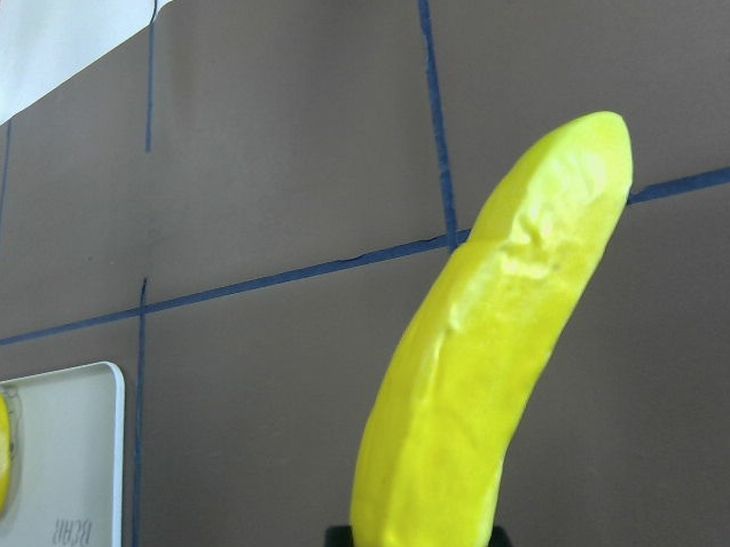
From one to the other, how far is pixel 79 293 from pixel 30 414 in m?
0.185

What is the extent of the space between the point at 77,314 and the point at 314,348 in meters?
0.410

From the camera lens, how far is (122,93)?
2.431 ft

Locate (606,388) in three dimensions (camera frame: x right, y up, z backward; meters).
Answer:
(0.157, -0.075, -0.344)

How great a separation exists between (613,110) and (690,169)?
6.7 cm

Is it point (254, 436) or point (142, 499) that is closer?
point (254, 436)

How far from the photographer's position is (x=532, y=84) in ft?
1.336

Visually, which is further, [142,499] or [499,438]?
[142,499]

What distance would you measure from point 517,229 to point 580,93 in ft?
0.985

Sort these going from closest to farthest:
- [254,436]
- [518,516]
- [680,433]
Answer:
[680,433], [518,516], [254,436]

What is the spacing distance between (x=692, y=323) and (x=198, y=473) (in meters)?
0.459

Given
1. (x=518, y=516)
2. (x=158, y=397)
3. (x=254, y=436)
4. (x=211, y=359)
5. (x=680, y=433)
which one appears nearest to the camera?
(x=680, y=433)

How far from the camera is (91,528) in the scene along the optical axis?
0.616 meters

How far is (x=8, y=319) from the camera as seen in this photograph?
815 millimetres

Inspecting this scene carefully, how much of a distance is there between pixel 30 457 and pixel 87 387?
15.4 centimetres

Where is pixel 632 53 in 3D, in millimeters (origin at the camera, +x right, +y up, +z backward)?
(187, 155, -370)

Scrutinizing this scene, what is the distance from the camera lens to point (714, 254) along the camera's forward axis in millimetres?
324

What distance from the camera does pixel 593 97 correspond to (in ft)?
1.247

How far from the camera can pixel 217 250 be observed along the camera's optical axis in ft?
1.891

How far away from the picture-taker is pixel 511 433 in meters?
0.140

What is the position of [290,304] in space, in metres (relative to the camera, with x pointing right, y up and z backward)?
(-0.071, -0.030, -0.506)

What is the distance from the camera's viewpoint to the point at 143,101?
706mm
